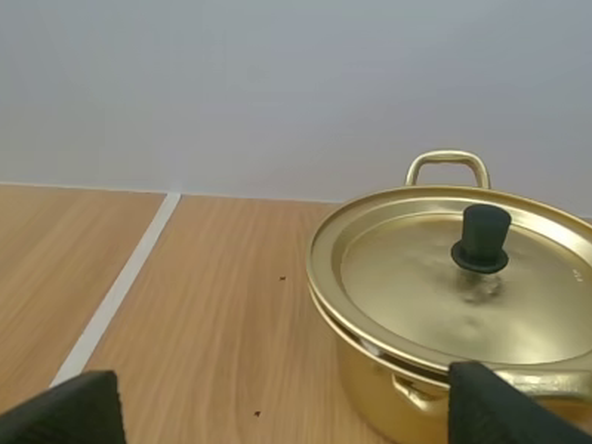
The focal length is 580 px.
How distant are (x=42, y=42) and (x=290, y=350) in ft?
0.989

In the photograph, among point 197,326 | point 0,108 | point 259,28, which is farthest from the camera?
point 0,108

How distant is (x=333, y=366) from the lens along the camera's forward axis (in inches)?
12.53

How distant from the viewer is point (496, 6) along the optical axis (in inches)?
15.86

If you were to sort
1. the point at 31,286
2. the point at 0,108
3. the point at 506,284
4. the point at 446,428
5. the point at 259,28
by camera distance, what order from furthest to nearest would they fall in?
the point at 0,108 → the point at 259,28 → the point at 31,286 → the point at 506,284 → the point at 446,428

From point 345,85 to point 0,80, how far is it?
0.867 feet

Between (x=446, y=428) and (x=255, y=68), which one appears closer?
(x=446, y=428)

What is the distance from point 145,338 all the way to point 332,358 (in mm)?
109

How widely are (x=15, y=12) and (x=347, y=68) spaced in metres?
0.241

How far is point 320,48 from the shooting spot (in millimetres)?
431

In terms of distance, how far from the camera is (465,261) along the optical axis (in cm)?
26.8

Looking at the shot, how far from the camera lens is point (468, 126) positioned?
0.446m

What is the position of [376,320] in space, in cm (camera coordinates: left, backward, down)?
(-3.5, -24.5, 4.3)

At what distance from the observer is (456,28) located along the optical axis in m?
0.413

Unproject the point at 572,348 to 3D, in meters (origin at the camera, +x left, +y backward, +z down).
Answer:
(-0.116, -0.228, 0.053)

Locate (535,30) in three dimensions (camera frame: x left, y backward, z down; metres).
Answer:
(-0.171, -0.407, -0.137)

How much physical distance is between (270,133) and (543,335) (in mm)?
290

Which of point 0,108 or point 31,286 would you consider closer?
point 31,286

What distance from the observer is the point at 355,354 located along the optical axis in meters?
0.249

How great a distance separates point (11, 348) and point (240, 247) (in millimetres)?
163

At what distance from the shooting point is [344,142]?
1.525 feet

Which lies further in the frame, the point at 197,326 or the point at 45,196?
the point at 45,196

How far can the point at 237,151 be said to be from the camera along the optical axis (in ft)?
1.571
